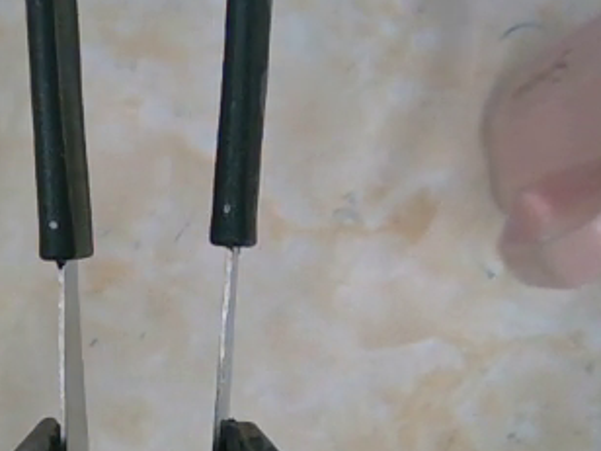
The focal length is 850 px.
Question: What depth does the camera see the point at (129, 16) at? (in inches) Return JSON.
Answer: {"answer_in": 11.4}

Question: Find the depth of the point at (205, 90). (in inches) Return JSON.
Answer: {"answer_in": 11.6}

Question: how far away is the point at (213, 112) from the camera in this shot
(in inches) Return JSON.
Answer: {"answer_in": 11.6}

